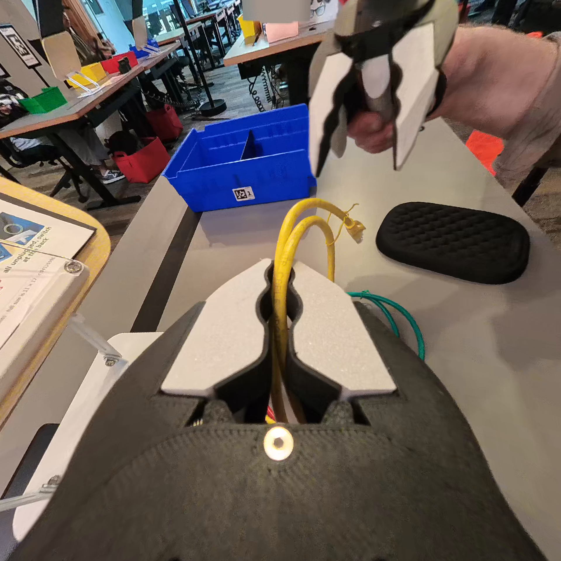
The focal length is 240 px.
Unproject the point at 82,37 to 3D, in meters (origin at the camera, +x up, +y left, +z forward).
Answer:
(3.076, 2.503, 2.980)

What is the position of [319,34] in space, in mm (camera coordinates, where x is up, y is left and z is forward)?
(1305, -205, 1247)

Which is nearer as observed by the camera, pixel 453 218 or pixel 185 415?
pixel 185 415

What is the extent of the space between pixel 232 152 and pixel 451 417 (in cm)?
67.8

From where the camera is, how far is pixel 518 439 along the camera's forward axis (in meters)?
0.214

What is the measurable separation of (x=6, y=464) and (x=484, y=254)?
0.663 metres

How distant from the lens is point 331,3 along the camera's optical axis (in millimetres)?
1352

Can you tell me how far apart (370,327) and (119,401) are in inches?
3.02

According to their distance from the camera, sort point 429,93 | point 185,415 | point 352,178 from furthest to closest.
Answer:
point 352,178 → point 429,93 → point 185,415

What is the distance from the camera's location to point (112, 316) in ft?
1.323

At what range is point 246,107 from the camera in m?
3.161

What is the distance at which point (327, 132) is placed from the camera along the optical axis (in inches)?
7.19

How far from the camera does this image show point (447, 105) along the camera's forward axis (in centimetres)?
24.3

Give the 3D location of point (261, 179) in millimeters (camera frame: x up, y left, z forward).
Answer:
(195, 38, 455)

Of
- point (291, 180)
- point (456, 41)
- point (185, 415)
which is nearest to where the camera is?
point (185, 415)

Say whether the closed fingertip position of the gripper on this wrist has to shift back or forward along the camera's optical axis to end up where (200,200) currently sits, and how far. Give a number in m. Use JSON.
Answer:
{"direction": "forward", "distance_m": 0.363}

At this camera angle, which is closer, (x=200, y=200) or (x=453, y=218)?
(x=453, y=218)

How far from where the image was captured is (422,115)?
0.506ft

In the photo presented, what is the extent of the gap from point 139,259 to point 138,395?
0.497 meters

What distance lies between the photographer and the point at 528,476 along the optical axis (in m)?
0.200

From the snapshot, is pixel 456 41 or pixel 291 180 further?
pixel 291 180

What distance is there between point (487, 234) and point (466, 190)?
0.130 meters

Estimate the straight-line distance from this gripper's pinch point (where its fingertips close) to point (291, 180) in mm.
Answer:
361

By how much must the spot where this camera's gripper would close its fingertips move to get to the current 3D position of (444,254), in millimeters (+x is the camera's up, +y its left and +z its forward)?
(25, -224, 179)

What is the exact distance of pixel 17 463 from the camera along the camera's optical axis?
0.955 ft

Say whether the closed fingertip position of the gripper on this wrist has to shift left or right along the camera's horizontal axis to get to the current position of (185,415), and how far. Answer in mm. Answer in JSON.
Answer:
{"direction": "left", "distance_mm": 24}

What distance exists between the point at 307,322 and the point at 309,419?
0.635ft
